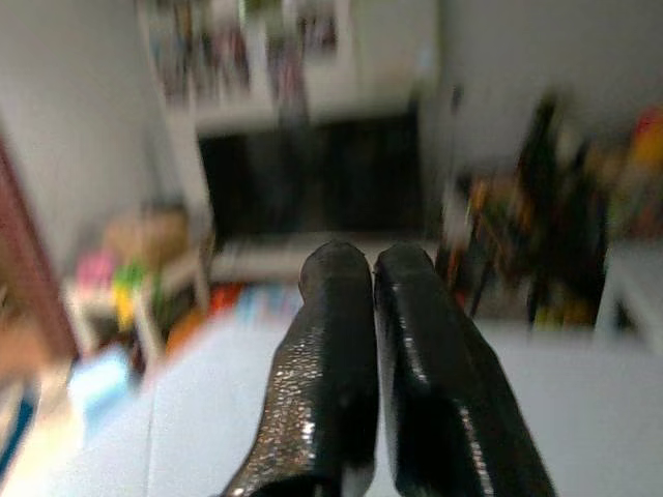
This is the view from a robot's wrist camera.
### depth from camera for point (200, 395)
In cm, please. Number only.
56.9

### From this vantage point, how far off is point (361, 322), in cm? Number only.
6.9

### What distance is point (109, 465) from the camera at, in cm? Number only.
47.1

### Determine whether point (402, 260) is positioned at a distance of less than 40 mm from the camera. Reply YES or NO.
NO

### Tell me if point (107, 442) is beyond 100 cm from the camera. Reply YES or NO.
NO

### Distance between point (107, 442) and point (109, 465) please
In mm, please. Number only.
41

